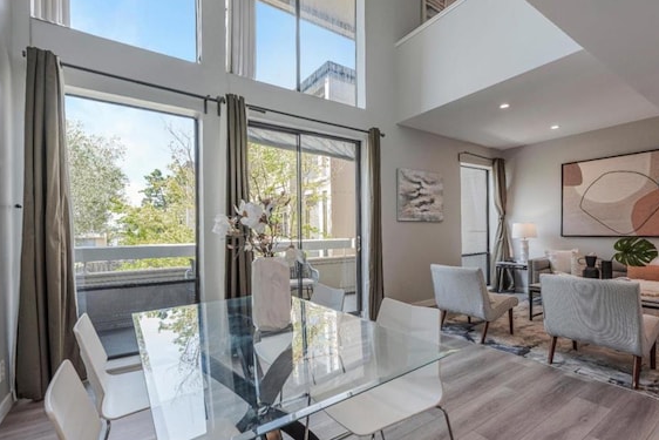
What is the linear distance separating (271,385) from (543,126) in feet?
17.6

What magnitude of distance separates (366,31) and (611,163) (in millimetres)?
4131

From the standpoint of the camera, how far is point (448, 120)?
15.4 feet

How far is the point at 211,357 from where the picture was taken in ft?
5.14

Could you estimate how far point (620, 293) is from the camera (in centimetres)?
241

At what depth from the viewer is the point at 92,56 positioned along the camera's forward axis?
2.89 meters

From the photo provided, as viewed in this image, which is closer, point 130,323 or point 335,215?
point 130,323

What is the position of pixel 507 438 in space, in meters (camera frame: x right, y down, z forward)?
(1.04, 1.28, 1.90)

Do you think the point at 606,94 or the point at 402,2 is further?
the point at 402,2

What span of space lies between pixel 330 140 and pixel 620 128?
4375mm

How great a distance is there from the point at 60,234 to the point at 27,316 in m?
0.61

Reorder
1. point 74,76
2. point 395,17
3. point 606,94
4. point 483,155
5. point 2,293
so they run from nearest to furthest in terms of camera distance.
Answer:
point 2,293, point 74,76, point 606,94, point 395,17, point 483,155

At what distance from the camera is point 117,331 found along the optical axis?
308 cm

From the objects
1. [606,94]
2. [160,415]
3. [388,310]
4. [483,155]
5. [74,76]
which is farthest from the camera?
[483,155]

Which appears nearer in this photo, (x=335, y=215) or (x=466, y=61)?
(x=466, y=61)

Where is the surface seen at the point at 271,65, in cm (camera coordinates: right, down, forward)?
(-67, -180, 401)

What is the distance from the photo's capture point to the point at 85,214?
2.95m

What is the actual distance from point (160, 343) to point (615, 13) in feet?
10.4

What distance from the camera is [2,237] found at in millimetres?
2404

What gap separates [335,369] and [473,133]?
485 centimetres

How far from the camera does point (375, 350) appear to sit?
1.64m

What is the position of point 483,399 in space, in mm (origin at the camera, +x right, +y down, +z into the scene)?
(1111, 1292, 2353)

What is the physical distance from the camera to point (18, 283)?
8.27 feet
